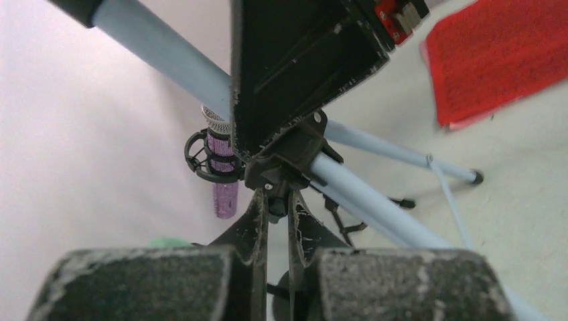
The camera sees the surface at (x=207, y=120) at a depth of 316 mm.
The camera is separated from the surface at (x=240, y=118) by 140 mm.
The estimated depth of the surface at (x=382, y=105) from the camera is 615 mm.
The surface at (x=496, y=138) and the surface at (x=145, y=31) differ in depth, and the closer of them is the surface at (x=145, y=31).
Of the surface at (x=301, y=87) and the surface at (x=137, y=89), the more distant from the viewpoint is the surface at (x=137, y=89).
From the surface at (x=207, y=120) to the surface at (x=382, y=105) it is 425 mm.
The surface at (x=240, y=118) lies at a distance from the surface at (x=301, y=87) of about 33 mm.
